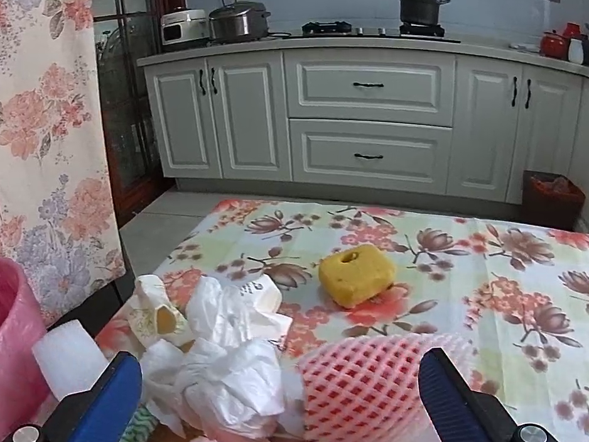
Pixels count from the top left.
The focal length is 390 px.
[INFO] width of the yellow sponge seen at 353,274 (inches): 2.8
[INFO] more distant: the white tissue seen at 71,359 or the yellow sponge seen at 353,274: yellow sponge
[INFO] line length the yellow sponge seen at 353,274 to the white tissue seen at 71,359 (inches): 10.2
